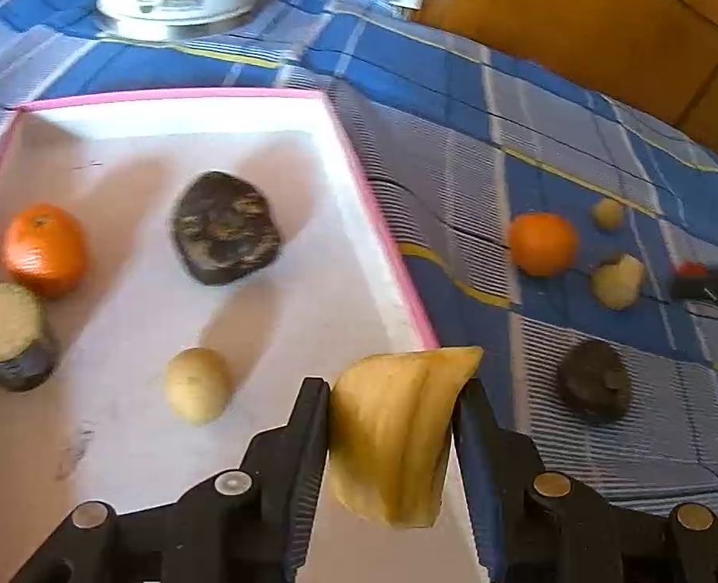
Q: From the camera's point of view, is point (421, 81) more than 500 mm away?
A: no
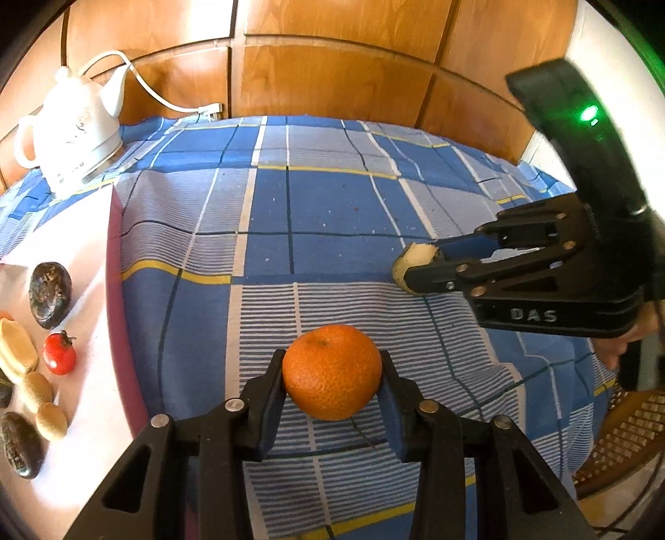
Q: From the camera's point of view, is point (205, 119) more than 840 mm away?
A: no
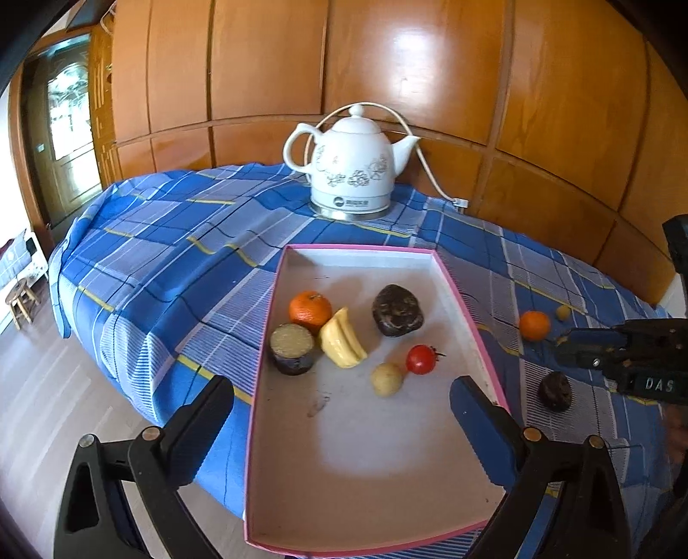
Q: From the camera's point of view, is point (252, 295) more than 200 mm away?
A: yes
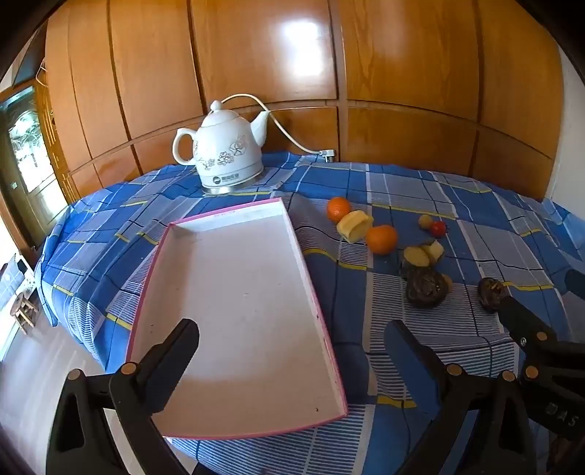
Q: From the camera's point of view, is point (270, 414) more than 270 mm away?
A: no
